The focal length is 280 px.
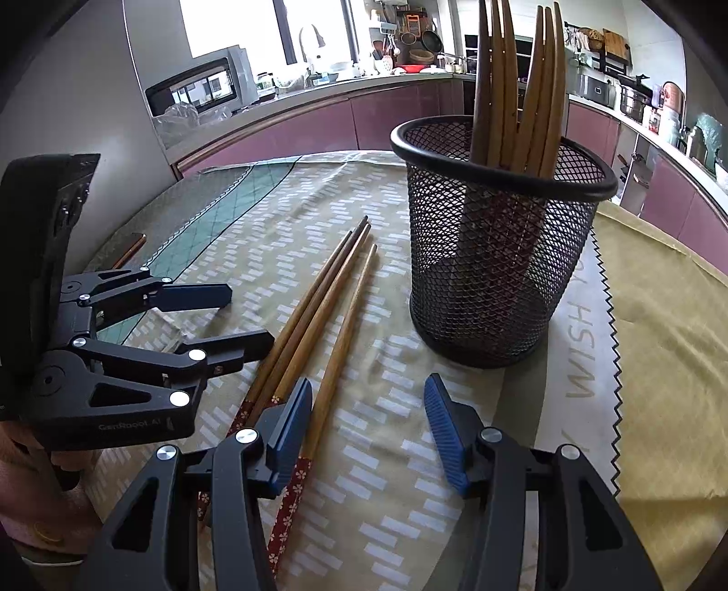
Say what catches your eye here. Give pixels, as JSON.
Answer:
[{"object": "mesh cup", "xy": [496, 255]}]

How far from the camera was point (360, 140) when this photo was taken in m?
1.006

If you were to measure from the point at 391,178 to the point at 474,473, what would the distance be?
271 mm

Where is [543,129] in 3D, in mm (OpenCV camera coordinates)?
(79, -83, 85)

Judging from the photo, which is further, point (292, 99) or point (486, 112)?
point (292, 99)

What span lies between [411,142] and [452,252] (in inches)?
2.04

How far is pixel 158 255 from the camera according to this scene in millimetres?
259

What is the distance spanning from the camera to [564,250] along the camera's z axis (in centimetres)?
7.5

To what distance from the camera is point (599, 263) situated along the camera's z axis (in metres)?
0.156

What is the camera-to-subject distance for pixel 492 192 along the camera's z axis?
63mm

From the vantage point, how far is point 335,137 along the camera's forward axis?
879 mm

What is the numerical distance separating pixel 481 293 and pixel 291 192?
0.828 feet

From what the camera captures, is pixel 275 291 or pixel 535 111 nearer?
pixel 535 111

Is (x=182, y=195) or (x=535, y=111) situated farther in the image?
(x=182, y=195)

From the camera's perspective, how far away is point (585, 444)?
0.089 m

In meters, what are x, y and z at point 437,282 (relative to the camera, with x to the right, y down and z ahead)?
(0.029, -0.013, 0.110)

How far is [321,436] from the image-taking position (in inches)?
4.61

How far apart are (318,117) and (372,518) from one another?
1033mm
